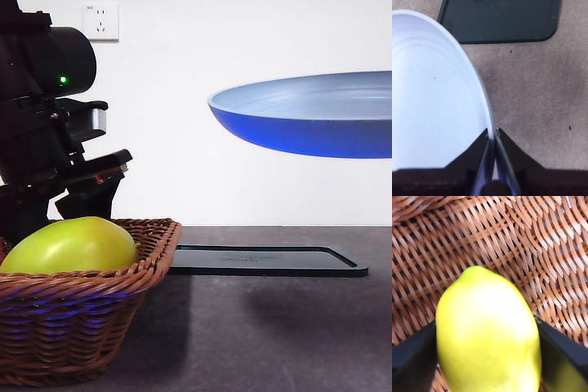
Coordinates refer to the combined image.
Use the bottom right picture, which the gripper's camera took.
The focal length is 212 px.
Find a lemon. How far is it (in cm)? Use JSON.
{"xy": [489, 330], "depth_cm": 9.2}
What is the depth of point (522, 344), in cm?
9.3
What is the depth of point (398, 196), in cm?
12.8
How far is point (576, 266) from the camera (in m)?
0.138
